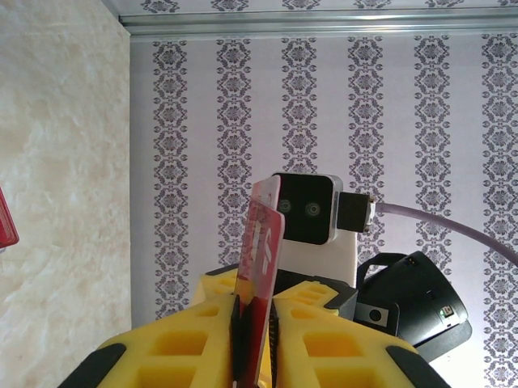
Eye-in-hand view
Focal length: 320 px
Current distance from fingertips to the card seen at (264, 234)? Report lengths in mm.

25

